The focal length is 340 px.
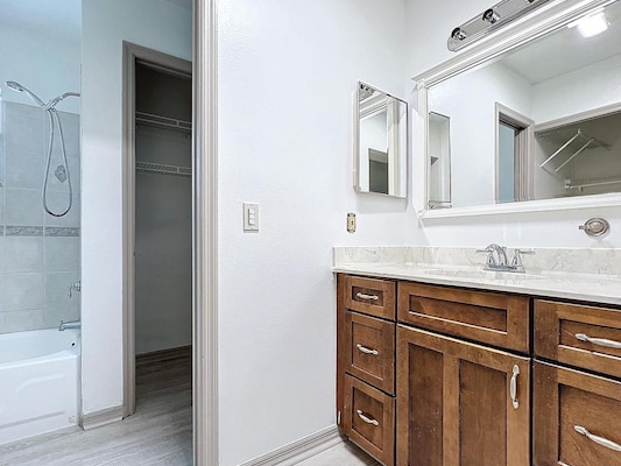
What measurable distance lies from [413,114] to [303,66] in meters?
0.80

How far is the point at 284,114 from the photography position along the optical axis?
1.62 m

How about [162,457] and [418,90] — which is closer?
[162,457]

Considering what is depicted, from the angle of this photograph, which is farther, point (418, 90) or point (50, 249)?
point (50, 249)

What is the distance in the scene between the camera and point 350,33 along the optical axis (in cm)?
191

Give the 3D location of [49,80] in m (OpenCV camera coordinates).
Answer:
(-2.00, -1.16, 2.56)

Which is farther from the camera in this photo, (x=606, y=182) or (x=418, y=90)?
(x=418, y=90)

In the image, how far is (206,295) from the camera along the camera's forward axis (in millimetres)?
1331

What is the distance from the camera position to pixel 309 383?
1634 mm

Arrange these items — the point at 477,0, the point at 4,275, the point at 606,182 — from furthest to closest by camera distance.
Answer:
1. the point at 4,275
2. the point at 477,0
3. the point at 606,182

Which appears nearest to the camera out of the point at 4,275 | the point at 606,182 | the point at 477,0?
the point at 606,182

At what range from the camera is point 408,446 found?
4.25 ft

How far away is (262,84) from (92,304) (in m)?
1.55

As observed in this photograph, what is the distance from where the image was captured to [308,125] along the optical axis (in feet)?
5.61

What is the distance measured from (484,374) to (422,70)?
1.75 metres

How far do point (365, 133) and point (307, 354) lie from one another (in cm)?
123

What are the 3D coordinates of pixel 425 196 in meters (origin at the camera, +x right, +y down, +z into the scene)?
(0.68, -0.21, 2.04)

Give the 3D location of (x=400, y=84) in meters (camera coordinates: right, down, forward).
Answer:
(0.55, -0.92, 2.15)

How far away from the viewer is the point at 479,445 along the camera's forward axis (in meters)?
1.07

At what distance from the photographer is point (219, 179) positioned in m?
1.40

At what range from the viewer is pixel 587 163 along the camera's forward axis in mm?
1450

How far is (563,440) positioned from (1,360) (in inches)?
117

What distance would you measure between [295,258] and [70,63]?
2520 mm
